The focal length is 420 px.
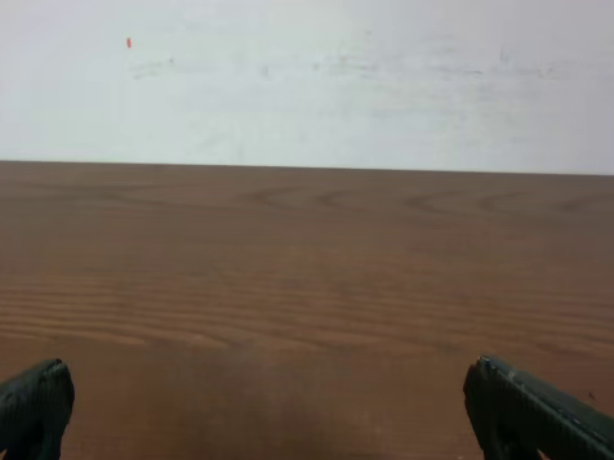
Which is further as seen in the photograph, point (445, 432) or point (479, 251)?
point (479, 251)

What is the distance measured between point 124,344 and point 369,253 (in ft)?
0.802

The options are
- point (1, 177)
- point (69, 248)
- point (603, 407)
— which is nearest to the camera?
point (603, 407)

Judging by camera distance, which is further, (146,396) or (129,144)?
(129,144)

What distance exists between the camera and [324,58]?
0.521 meters

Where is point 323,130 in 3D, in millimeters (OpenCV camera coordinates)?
(21, -134, 569)

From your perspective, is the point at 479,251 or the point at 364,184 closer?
the point at 479,251

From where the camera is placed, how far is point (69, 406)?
90 millimetres

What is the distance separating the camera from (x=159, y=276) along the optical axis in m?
0.375

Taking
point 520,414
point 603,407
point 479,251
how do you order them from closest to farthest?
point 520,414
point 603,407
point 479,251

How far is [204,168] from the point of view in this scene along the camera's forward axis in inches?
22.96

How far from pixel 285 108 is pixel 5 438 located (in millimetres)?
521

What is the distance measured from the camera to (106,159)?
576 mm

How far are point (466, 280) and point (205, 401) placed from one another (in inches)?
10.27

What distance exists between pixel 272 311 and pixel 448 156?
0.378m

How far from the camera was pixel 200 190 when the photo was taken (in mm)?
525

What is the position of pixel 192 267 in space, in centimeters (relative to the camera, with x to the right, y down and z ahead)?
(-10.9, 3.6, 39.1)

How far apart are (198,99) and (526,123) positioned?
438 mm

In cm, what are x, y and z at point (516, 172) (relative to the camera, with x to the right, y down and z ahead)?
(29.7, -8.3, 62.0)

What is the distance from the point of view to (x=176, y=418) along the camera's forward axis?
0.258 meters

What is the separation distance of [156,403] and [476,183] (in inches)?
19.48

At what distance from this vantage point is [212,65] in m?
0.517

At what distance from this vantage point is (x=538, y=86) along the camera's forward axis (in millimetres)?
559
